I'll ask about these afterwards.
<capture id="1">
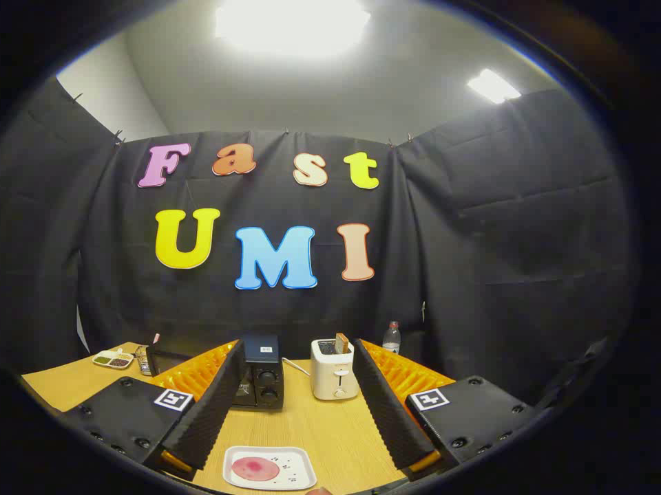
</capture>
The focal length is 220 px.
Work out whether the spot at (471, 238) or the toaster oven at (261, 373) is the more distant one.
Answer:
It's the spot at (471, 238).
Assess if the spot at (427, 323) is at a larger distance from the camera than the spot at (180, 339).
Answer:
Yes.
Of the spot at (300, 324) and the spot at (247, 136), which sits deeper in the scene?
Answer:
The spot at (247, 136) is farther.
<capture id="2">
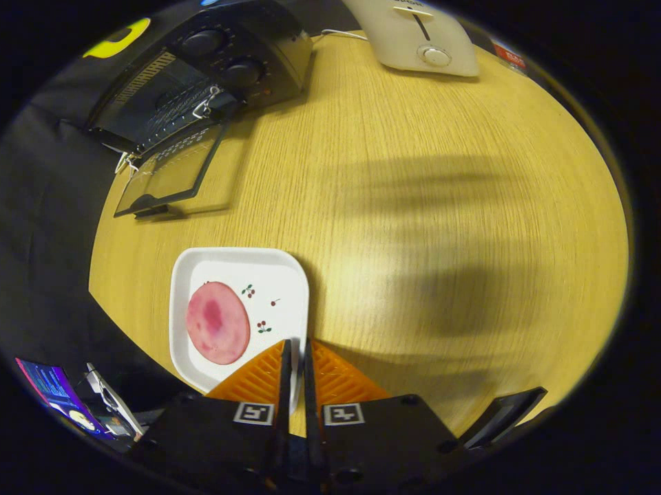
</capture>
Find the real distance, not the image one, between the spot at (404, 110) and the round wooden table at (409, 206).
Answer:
Just about 0.114 m.
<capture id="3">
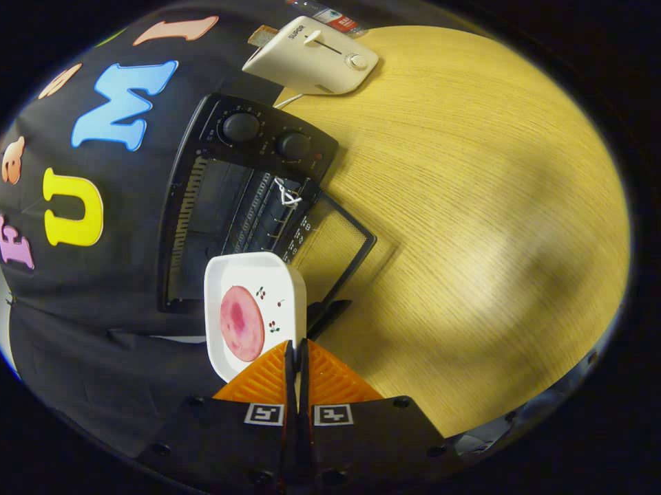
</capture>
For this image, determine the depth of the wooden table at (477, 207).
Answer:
It's about 0.157 m away.
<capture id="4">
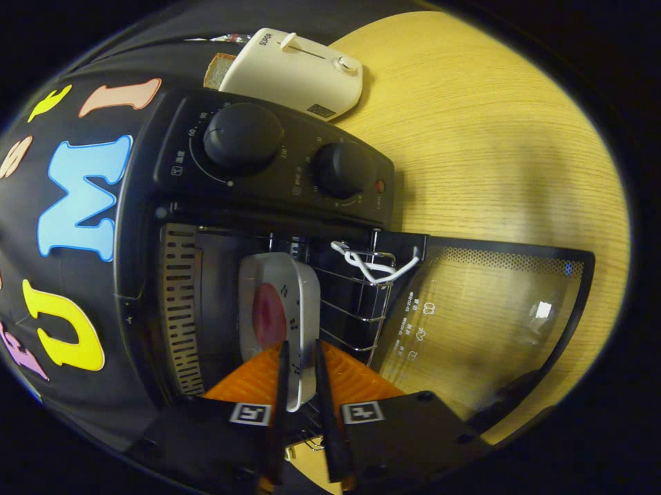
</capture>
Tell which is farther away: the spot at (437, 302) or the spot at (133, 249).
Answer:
The more distant is the spot at (437, 302).
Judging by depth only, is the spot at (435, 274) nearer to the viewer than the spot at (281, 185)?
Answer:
No.
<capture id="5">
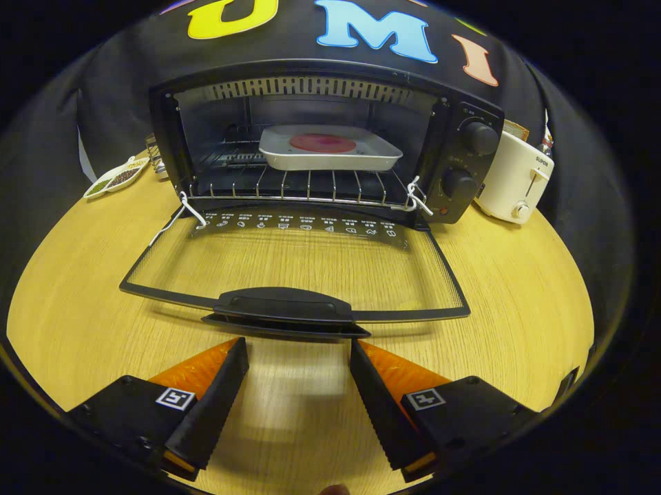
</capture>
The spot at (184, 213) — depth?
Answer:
Its depth is about 0.206 m.
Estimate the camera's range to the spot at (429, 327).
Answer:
Close to 0.160 m.
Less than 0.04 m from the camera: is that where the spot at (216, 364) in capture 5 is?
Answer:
No.
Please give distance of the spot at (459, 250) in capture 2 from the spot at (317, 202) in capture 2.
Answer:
About 0.114 m.
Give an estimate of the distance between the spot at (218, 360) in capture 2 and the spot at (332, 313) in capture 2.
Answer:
My estimate is 0.118 m.
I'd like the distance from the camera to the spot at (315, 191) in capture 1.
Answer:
The depth is 1.037 m.
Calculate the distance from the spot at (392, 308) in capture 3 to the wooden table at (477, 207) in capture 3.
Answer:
Roughly 0.135 m in a straight line.
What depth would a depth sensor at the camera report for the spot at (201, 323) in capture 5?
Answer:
0.142 m from the camera.
